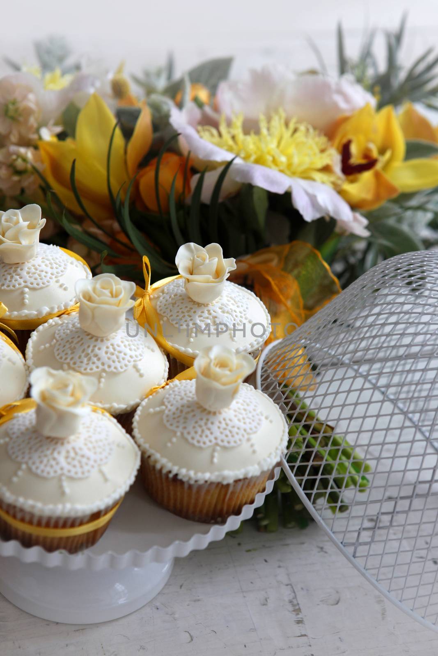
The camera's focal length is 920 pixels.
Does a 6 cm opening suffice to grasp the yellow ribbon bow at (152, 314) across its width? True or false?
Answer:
true
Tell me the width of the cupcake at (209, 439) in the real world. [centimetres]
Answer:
6.6 cm
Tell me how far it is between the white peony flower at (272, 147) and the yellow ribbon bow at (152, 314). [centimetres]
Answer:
15.8 cm
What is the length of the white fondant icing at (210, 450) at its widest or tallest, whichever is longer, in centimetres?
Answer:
6.7 cm
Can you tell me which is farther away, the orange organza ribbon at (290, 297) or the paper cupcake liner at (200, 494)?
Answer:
the orange organza ribbon
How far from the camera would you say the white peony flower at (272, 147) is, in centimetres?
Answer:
55.6 cm
